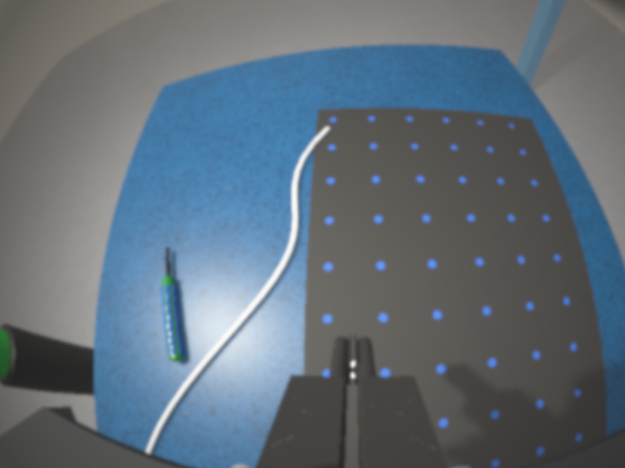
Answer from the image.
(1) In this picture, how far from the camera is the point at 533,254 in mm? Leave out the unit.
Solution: 219
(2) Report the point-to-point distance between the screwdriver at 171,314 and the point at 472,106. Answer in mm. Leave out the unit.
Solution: 398
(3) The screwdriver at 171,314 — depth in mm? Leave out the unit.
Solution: 237
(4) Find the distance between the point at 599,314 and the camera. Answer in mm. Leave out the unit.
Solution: 180
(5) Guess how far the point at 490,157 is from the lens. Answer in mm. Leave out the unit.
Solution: 271
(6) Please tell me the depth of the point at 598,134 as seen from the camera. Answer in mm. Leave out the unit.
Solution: 1100
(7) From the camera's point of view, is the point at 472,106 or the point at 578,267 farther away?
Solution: point at 472,106
